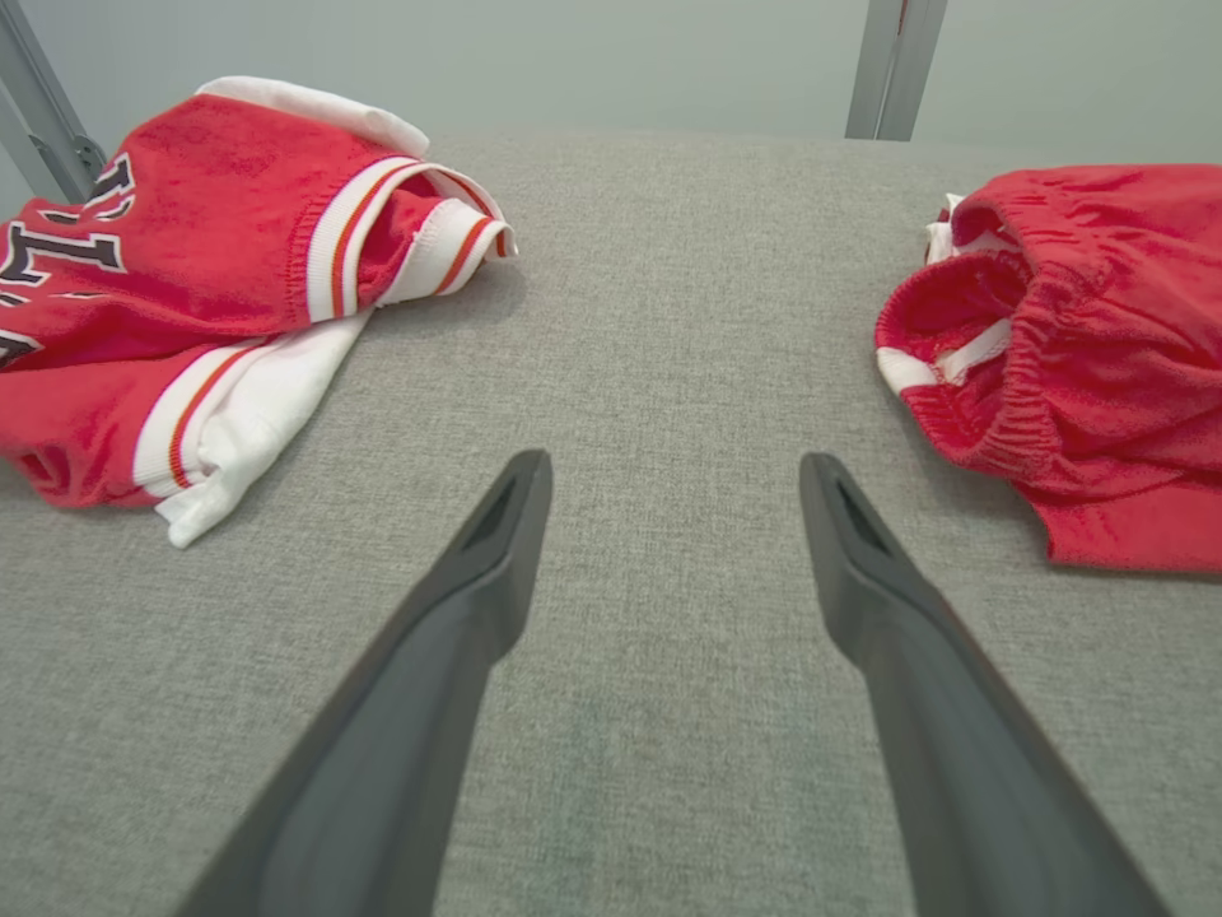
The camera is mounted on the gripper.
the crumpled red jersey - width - 16.6 centimetres
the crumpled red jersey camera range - 20.2 centimetres
